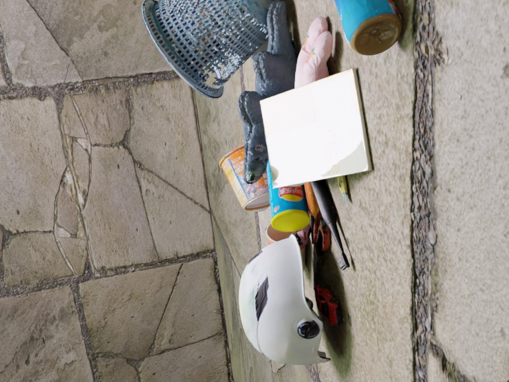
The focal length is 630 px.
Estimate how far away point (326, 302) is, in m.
1.171
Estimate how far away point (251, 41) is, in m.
1.310
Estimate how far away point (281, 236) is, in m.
1.311
